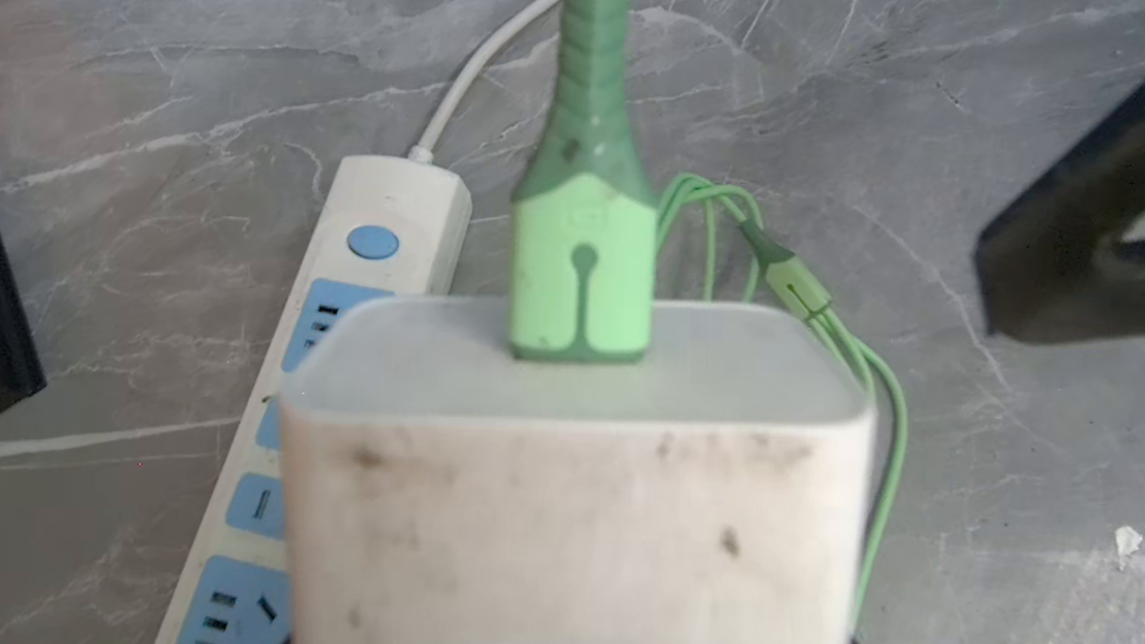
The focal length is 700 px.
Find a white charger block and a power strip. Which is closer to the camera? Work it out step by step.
White charger block: pixel (574, 541), depth ≈ 5.9 cm
Power strip: pixel (395, 210), depth ≈ 26.7 cm
Depths: 5.9 < 26.7
Closer: white charger block
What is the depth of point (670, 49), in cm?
33.0
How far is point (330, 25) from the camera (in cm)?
35.2
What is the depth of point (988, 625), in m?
0.222
